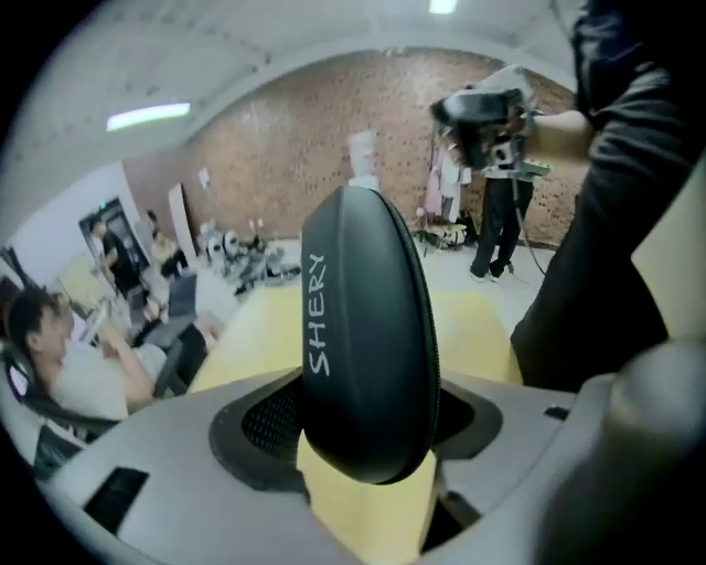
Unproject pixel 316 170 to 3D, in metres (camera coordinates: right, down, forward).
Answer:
(-0.580, -1.617, 2.062)

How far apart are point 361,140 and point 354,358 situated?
220.9 centimetres

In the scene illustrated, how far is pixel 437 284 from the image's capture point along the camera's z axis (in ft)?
5.16

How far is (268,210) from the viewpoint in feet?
8.52

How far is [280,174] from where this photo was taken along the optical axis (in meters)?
2.18

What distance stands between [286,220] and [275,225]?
29.1 centimetres

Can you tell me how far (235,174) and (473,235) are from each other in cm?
384.9

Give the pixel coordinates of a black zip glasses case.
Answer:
(363, 330)

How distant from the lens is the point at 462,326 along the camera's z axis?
286 mm

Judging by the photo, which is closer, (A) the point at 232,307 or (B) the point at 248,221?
(A) the point at 232,307

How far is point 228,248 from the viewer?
2.79 meters

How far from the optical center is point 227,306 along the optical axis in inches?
64.25

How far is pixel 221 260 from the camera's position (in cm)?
259.5

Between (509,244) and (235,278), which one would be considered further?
(235,278)

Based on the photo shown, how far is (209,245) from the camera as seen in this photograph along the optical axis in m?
2.49

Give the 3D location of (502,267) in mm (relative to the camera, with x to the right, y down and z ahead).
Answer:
(1445, -165, 1343)

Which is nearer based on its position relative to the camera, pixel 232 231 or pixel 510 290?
pixel 510 290

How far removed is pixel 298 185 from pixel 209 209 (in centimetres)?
238.2
